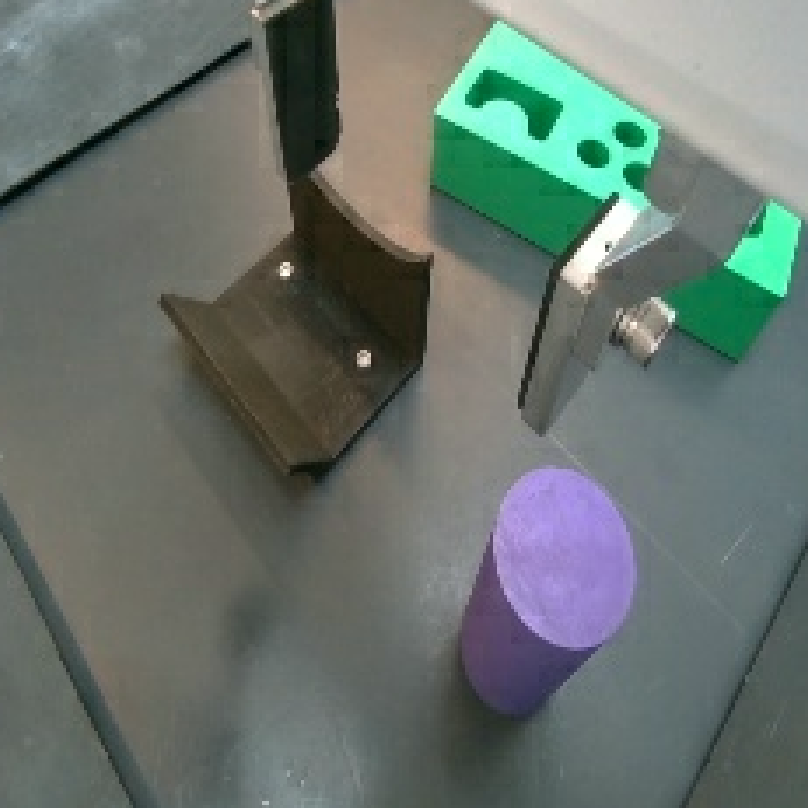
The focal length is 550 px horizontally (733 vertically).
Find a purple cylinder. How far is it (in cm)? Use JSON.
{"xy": [554, 578], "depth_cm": 18.7}
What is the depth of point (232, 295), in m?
0.36
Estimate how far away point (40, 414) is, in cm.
32.8
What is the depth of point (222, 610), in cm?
28.0
